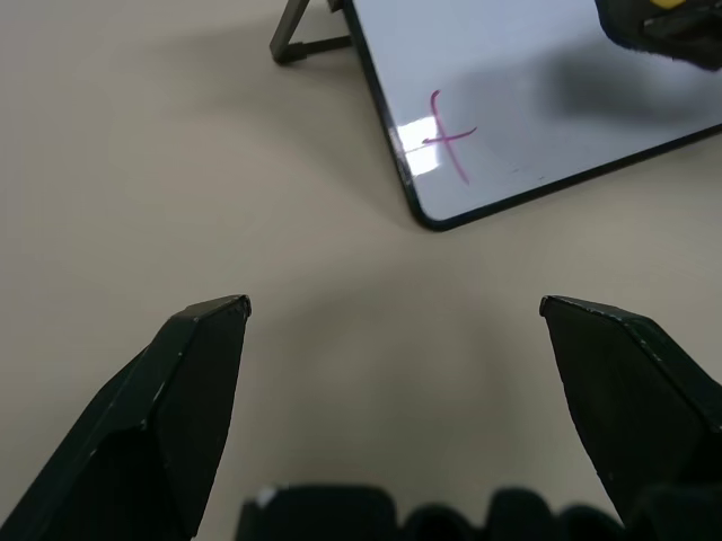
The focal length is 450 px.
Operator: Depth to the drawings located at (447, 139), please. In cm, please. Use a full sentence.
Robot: The camera sees the drawings located at (447, 139) at a depth of 19.5 cm.
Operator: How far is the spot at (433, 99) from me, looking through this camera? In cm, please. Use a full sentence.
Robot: From the lens, the spot at (433, 99) is about 19.4 cm away.
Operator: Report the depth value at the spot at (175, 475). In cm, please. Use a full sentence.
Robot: The photo places the spot at (175, 475) at a depth of 6.3 cm.
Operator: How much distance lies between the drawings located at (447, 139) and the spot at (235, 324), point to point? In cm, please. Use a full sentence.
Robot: The actual distance between the drawings located at (447, 139) and the spot at (235, 324) is close to 13.9 cm.
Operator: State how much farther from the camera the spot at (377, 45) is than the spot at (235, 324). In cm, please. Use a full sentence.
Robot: Relative to the spot at (235, 324), the spot at (377, 45) is further back by 9.3 cm.
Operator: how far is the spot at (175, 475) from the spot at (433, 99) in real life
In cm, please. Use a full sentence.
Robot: Going straight from the spot at (433, 99) to the spot at (175, 475) covers 17.7 cm.
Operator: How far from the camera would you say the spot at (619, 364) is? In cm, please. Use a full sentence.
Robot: The camera depth at the spot at (619, 364) is 7.4 cm.
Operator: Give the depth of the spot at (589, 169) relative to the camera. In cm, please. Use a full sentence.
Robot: The spot at (589, 169) lies at roughly 21.3 cm from the camera.
